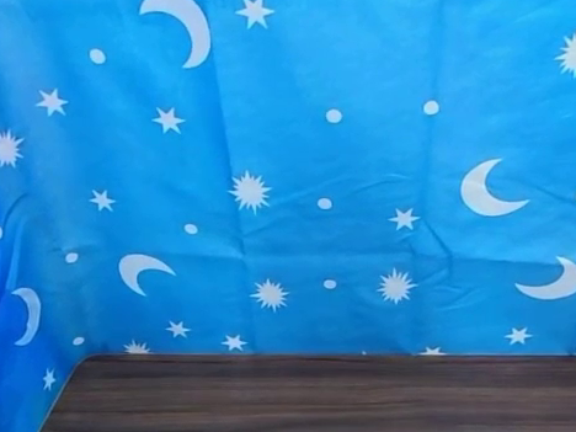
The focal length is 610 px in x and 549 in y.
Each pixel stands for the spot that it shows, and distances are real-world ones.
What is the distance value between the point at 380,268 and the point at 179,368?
0.300 m

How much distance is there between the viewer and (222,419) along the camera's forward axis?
2.213 feet

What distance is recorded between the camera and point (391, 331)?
0.725 metres

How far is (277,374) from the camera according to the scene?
2.409 feet

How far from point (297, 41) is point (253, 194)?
0.176 metres

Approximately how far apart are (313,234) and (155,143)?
19.3 cm

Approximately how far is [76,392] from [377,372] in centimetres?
37.6

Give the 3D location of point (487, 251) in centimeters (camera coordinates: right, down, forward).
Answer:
(21.1, 4.2, 63.1)

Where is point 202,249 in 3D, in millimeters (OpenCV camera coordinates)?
(-96, 42, 684)

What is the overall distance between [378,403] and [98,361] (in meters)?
0.367

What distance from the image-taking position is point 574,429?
0.613 metres

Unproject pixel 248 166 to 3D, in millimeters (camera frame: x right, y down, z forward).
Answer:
(-39, -54, 614)

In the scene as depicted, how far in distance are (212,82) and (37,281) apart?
33.1cm

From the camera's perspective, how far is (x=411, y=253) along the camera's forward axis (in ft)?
2.130

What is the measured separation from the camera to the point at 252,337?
75.3cm

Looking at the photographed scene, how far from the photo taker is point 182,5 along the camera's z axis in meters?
0.535

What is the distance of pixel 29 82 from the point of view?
1.980ft

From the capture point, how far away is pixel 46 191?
66.1 cm
